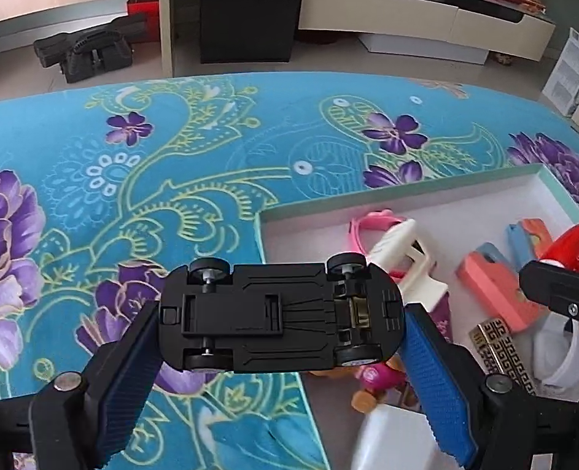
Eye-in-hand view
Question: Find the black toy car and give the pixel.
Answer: <280, 323>

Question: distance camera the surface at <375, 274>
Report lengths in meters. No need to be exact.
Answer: 0.12 m

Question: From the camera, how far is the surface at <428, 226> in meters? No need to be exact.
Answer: 0.28 m

